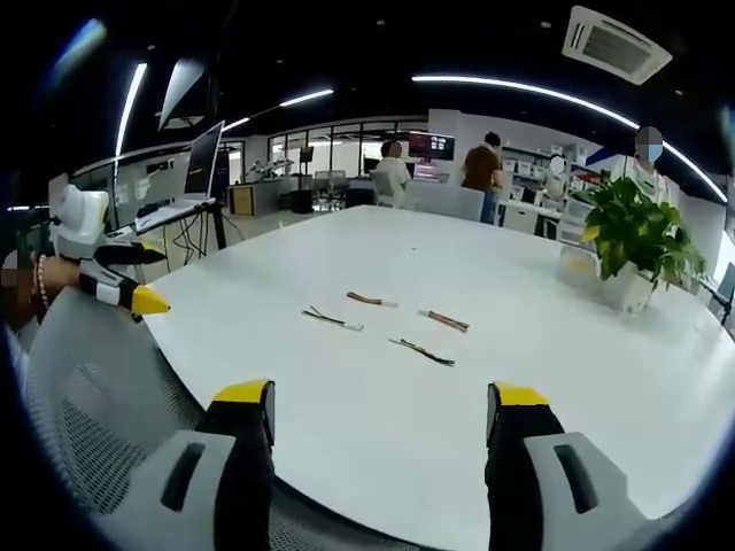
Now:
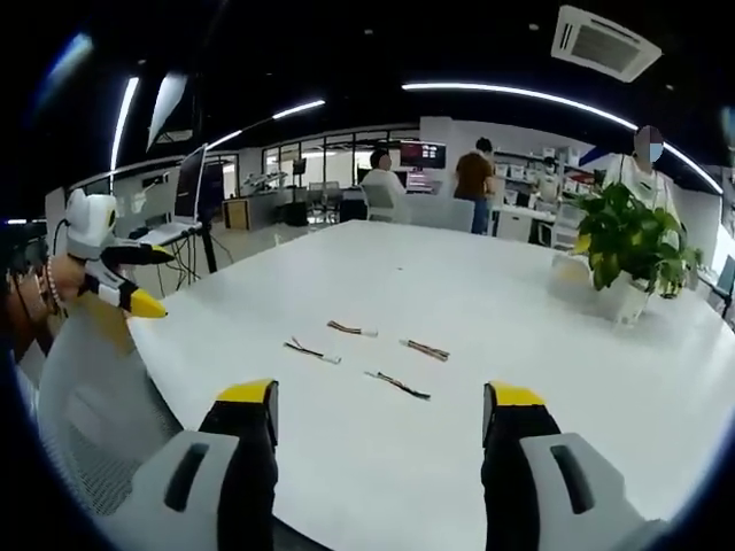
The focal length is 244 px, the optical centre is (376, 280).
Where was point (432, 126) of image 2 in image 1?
[441, 119]
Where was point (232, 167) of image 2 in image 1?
[238, 154]
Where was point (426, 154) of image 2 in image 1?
[435, 146]
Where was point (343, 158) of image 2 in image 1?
[350, 148]
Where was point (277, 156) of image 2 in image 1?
[283, 144]
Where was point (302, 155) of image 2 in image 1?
[309, 144]
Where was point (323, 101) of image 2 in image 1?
[332, 90]
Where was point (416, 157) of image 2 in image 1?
[424, 149]
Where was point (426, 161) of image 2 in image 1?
[435, 152]
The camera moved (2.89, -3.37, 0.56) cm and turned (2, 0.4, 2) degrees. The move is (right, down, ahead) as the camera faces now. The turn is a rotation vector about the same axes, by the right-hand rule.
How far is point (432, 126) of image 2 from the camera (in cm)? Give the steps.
Same point in image 1: (441, 119)
Lens distortion: too large to triangulate
Depth by eye ≈ 484.0 cm
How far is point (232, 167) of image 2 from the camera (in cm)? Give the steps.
Same point in image 1: (238, 154)
Lens distortion: too large to triangulate
Depth by eye ≈ 517.5 cm
